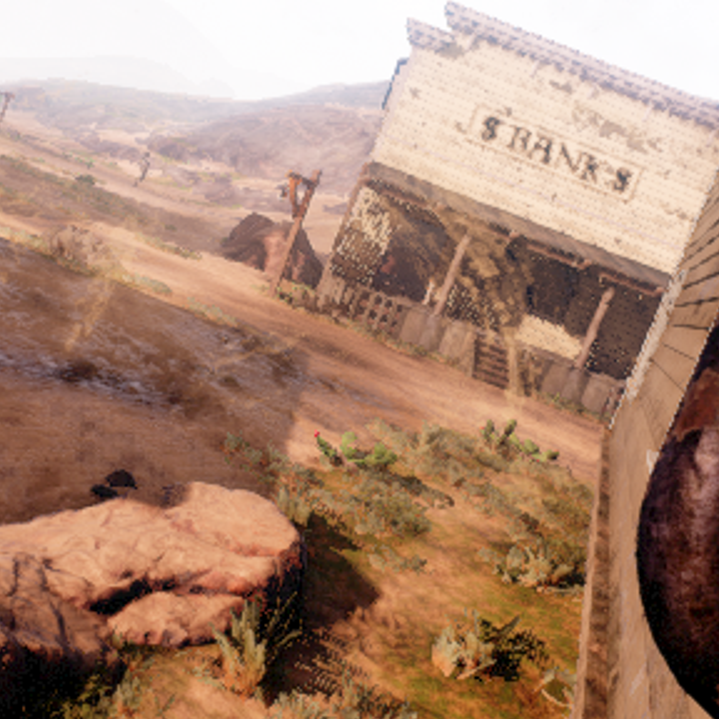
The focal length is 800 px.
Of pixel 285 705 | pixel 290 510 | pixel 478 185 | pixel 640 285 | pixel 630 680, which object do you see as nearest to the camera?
pixel 630 680

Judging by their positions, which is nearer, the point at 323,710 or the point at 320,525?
the point at 323,710

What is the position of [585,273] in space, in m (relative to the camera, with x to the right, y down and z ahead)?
(6.38, -2.52, 22.47)

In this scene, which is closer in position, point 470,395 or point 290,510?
point 290,510

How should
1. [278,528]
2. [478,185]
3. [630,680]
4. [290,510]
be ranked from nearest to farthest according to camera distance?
[630,680] → [278,528] → [290,510] → [478,185]

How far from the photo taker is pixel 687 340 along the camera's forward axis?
608 cm

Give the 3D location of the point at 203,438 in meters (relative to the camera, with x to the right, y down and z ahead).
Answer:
(-1.56, 0.75, 8.06)

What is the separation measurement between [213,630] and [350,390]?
28.2 feet

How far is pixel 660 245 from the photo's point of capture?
22367 mm

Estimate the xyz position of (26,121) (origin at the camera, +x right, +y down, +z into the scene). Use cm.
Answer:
(-2759, -1993, 6444)

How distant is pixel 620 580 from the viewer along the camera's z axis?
4.52m

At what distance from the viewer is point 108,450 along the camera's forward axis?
684cm

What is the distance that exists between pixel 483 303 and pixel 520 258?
1641mm

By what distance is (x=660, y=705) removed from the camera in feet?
8.50

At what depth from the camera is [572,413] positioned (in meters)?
19.5

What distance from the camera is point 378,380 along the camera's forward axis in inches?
571

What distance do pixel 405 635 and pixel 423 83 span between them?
18.4 meters

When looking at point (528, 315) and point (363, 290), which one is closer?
point (363, 290)

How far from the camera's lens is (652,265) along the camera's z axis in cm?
2248

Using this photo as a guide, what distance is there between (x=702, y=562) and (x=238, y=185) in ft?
170

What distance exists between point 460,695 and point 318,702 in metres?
1.23

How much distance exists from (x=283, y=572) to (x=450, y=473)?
193 inches

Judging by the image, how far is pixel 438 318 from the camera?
20.7 meters
